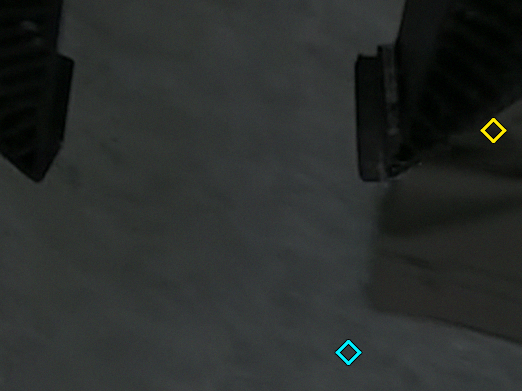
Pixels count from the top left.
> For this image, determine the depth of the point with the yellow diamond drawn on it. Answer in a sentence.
It's roughly 24.3 centimetres from the lens.
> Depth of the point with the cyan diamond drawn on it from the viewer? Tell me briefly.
About 26.9 centimetres.
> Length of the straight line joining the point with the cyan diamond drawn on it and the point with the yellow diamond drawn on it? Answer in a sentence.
That's roughly 8.4 centimetres.
